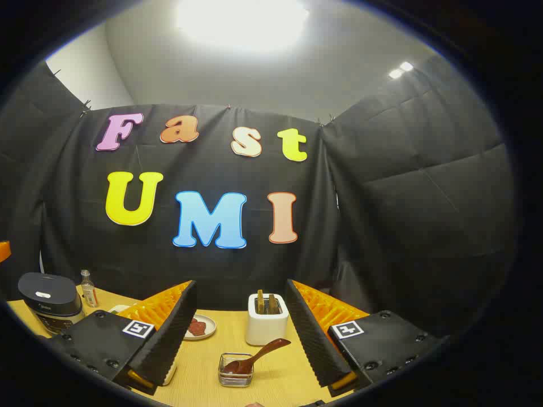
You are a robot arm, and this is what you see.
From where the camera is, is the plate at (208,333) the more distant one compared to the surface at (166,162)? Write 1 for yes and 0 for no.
0
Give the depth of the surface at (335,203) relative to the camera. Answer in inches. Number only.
43
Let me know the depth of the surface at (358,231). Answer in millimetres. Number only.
907
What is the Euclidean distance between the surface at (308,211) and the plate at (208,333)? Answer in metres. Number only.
0.91
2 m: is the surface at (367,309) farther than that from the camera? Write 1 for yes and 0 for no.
0
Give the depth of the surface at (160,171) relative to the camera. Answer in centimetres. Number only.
86
